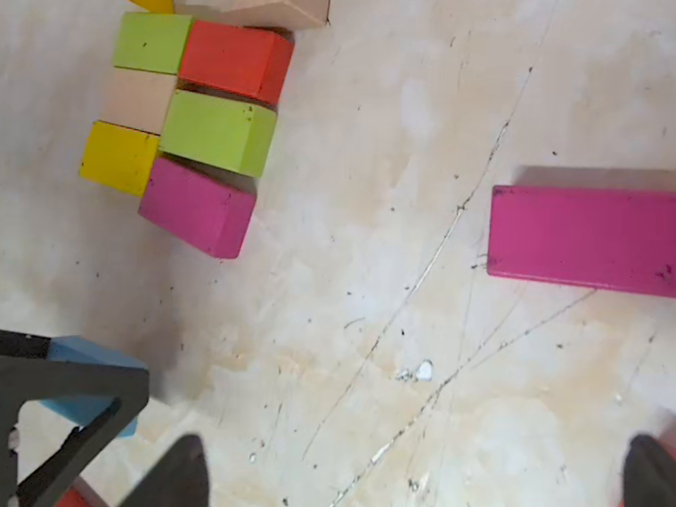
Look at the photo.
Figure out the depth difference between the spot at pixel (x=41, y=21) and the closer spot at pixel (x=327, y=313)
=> Close to 16.7cm.
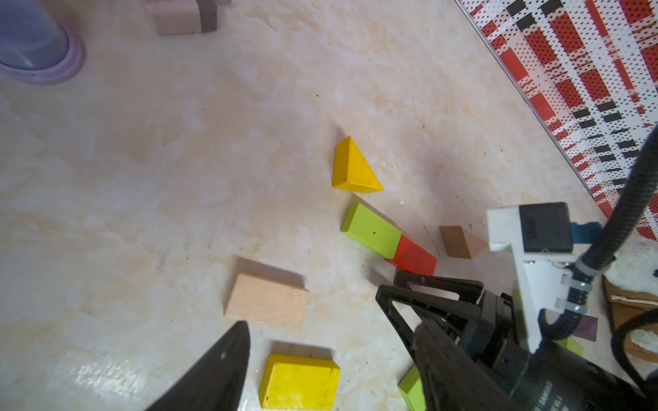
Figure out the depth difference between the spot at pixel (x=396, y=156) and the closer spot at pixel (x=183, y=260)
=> Close to 10.2cm.
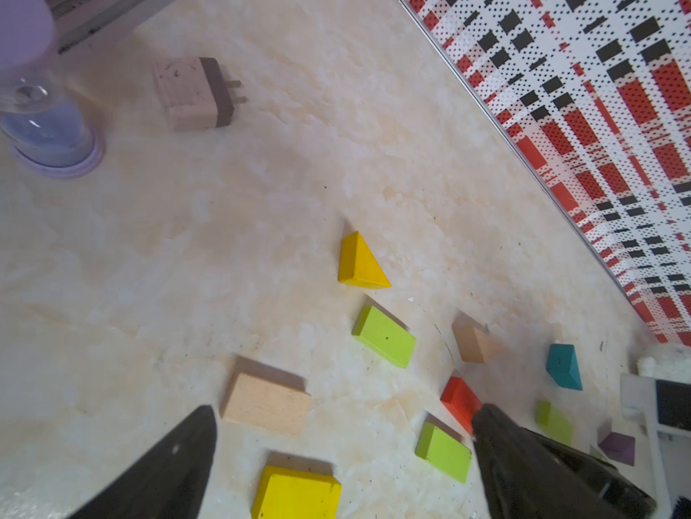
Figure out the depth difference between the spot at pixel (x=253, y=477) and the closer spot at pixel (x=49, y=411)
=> Close to 4.7cm.
